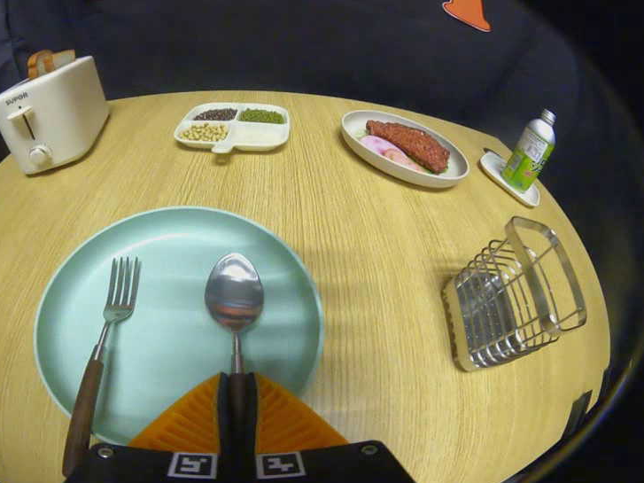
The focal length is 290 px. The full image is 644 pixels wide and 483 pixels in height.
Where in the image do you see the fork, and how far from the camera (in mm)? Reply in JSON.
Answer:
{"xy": [104, 344], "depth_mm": 135}

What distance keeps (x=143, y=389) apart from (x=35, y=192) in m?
0.333

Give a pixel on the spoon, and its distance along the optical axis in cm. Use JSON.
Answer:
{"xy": [233, 301], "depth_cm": 18.0}

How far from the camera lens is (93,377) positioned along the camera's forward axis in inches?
4.32

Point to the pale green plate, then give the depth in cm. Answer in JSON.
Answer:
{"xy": [285, 255], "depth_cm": 21.2}

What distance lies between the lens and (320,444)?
3.01 inches

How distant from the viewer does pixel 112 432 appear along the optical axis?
3.99 inches

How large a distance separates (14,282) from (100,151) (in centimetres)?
25.5

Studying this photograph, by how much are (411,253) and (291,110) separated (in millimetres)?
361

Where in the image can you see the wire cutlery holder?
(510,297)

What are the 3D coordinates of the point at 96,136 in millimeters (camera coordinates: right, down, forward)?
(-324, -198, 315)

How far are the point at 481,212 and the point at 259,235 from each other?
0.310 metres

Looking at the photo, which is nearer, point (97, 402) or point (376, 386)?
point (97, 402)

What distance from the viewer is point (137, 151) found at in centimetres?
31.8

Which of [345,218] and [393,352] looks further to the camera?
[345,218]

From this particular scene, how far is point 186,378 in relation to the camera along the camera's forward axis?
0.150 meters

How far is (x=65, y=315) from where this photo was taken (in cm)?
14.2

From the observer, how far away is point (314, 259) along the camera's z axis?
0.808ft

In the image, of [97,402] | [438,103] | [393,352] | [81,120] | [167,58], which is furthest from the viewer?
[438,103]

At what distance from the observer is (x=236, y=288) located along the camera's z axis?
186 millimetres

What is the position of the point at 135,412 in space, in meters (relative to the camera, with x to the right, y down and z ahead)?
(-0.107, 0.124, 0.122)
